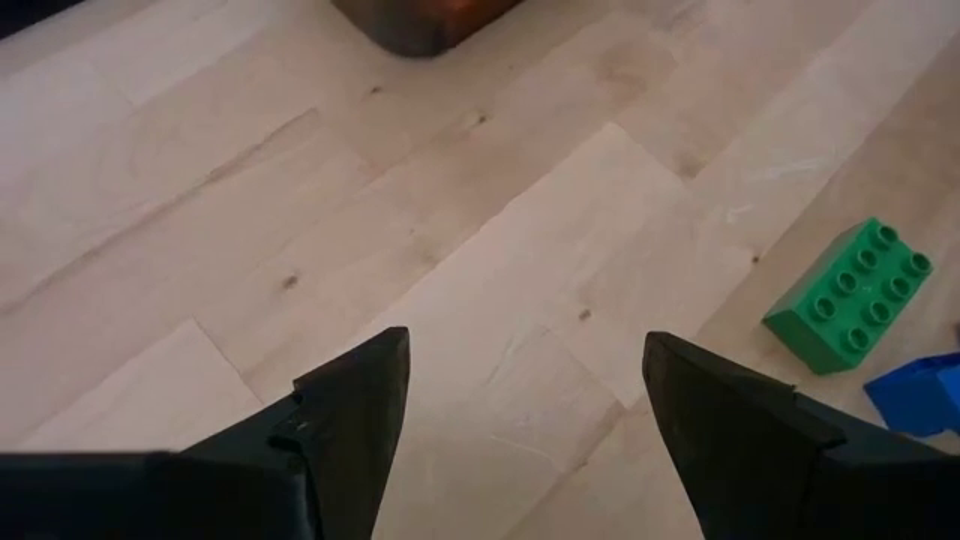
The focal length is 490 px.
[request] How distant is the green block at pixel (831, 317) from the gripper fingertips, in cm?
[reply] Something like 14.9 cm.
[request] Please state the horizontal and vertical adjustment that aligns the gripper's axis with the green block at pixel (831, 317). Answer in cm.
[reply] Move 12.6 cm to the right and 2.4 cm down.
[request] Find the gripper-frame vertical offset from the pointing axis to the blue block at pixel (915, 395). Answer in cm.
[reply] The up/down move of the end effector in its own frame that lines it up with the blue block at pixel (915, 395) is 5.1 cm down.
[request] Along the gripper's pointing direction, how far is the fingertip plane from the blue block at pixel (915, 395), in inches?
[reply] 2.5 in from the fingertips.
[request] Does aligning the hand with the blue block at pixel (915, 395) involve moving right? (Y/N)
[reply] Y
